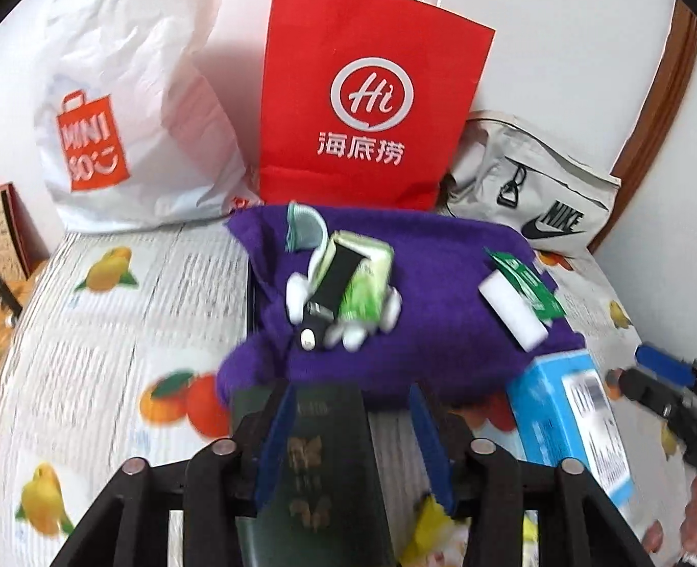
Between point (250, 72) and point (343, 73), the object deeper in the scene is point (250, 72).
Point (302, 144) appears at a camera distance of 32.3 centimetres.
distance from point (343, 73) to point (377, 364) is roughly 27.8 centimetres
Depth-wise, of point (377, 364) and point (294, 142), the nearer is point (377, 364).
From the lens, point (223, 355) is about 23.3 centimetres away.
The image puts point (418, 387) at a depth of 10.5 centimetres.
A straight line from point (418, 387) to point (223, 355) would be 18.1 centimetres long.
